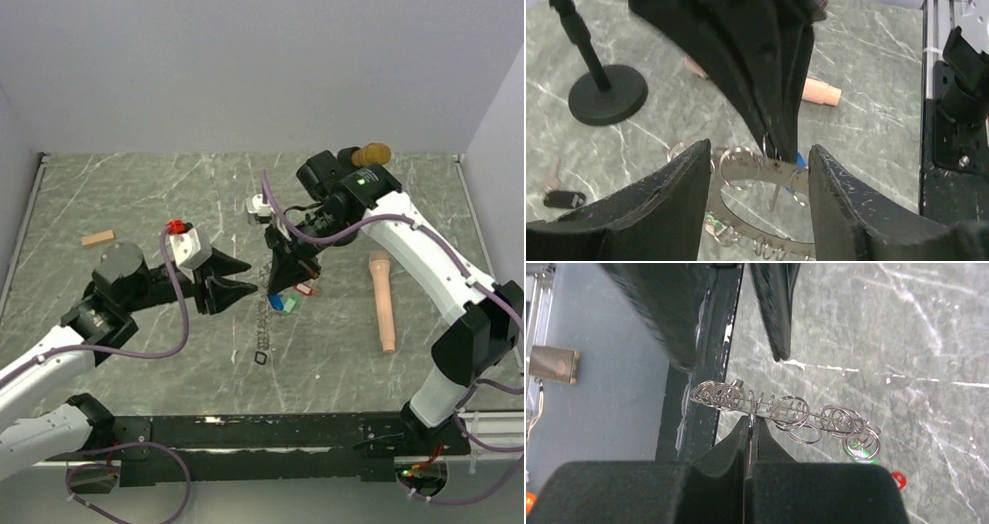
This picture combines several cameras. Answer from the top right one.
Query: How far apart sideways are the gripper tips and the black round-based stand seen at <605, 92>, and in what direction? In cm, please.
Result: 24 cm to the left, more or less.
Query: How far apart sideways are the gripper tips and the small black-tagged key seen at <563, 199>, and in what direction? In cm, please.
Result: 25 cm to the left, more or less.
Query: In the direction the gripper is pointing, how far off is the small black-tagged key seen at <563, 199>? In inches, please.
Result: 4 in forward.
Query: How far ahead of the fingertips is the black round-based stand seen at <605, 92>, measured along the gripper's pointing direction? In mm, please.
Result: 265 mm in the pointing direction.
